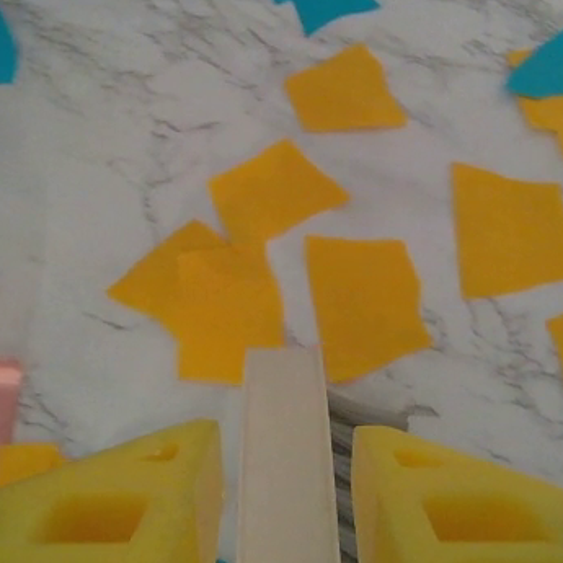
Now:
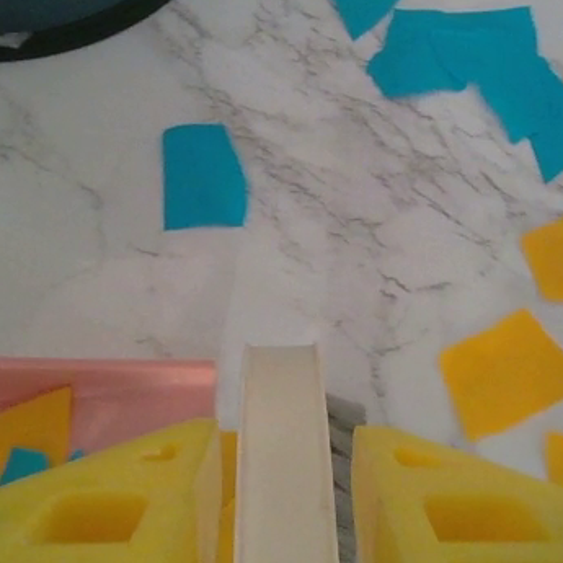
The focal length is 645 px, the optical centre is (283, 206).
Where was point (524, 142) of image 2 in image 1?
[288, 3]
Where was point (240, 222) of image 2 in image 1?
[9, 80]
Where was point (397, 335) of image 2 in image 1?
[168, 169]
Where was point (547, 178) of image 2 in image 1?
[308, 32]
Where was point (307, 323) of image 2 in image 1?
[79, 165]
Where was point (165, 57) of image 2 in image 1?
out of view
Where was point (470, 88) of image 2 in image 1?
out of view
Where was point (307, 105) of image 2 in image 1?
out of view
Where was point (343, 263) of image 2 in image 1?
[115, 111]
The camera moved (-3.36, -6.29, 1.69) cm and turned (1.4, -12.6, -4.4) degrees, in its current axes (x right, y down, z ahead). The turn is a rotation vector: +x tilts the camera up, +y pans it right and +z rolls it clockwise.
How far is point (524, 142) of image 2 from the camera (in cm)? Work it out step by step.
Match in image 1: (288, 3)
Lens distortion: small
Without the rotation = (288, 3) rotated by (-1.4, 12.6, 4.4) degrees = (447, 21)
Disparity in y = 21 − 142 = -121 px
Pixels from centre = 21 − 206 = -185 px
Depth = (focal length × move down − pixels from centre × move ahead) / disparity = (645 × (-6.29) − (-185) × 1.69) / (-121) = (-4057.05 − (-312.65)) / (-121) = -3744.4 / (-121) = 30.9 cm
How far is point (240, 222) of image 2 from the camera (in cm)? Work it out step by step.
Match in image 1: (9, 80)
Lens distortion: small
Without the rotation = (9, 80) rotated by (-1.4, 12.6, 4.4) degrees = (174, 90)
Disparity in y = 90 − 222 = -132 px
Pixels from centre = 90 − 206 = -116 px
Depth = (focal length × move down − pixels from centre × move ahead) / disparity = (645 × (-6.29) − (-116) × 1.69) / (-132) = (-4057.05 − (-196.04)) / (-132) = -3861.01 / (-132) = 29.3 cm
